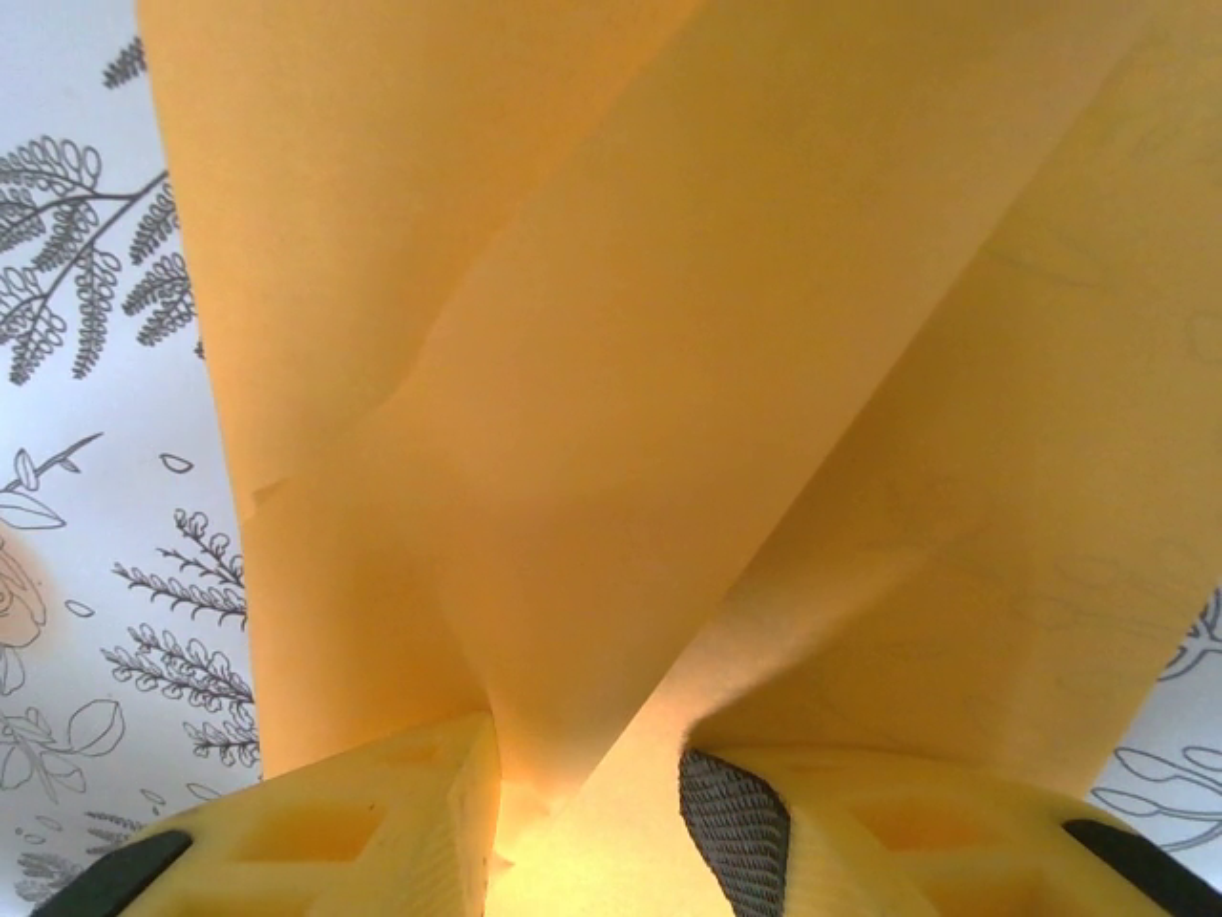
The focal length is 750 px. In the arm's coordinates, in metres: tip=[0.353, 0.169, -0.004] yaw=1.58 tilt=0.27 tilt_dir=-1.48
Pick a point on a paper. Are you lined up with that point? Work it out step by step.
Paper: pixel (667, 346)
Going straight down, the gripper lands at: (626, 742)
Gap right in the picture ≈ 0.005 m
Gap up in the picture ≈ 0.054 m
Picture right, in the arm's axes = (cos(yaw), sin(yaw)) = (cos(1.58), sin(1.58)) = (-0.009, 1.000)
Picture up, in the arm's axes = (-sin(yaw), cos(yaw)) = (-1.000, -0.009)
Move = gap right × picture right + gap up × picture up = 0.005 × (-0.009, 1.000) + 0.054 × (-1.000, -0.009) = (-0.054, 0.005) m
New position = tip + move = (0.353, 0.169) + (-0.054, 0.005) = (0.299, 0.174) m
Distance to move = √((-0.054)² + 0.005²) = 0.054 m
Lined up (within 0.02 m)? 0.054 ≥ 0.02, so no
